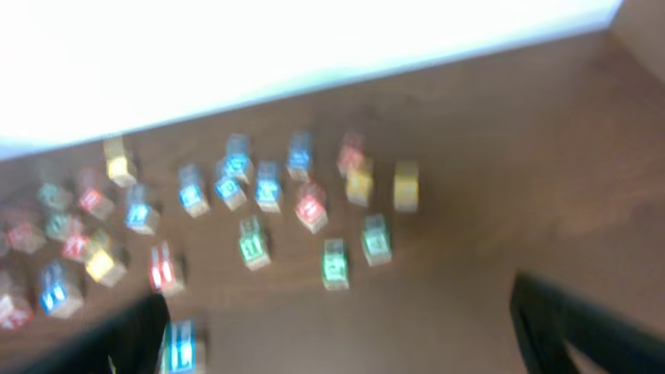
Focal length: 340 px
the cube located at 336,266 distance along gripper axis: 260 millimetres.
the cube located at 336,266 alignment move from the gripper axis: 7 millimetres right, then 188 millimetres down.
